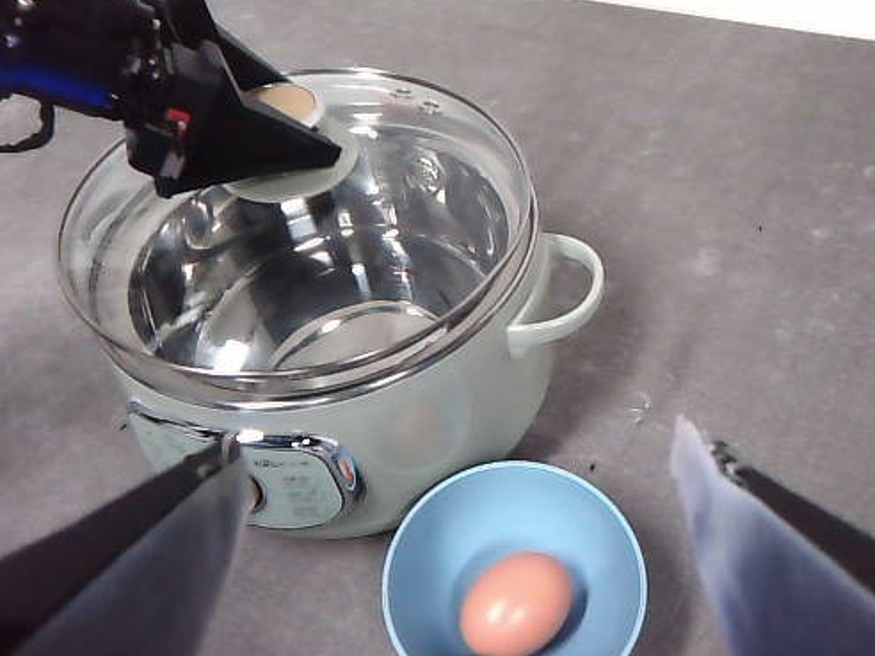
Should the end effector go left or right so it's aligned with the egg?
right
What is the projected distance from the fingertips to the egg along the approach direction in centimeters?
18.3 cm
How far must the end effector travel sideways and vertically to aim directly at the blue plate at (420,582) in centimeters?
left: 2.3 cm, down: 20.0 cm
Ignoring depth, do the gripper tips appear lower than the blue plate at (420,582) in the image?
no
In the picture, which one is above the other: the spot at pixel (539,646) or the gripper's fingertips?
the gripper's fingertips
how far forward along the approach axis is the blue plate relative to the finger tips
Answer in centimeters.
20.4 cm
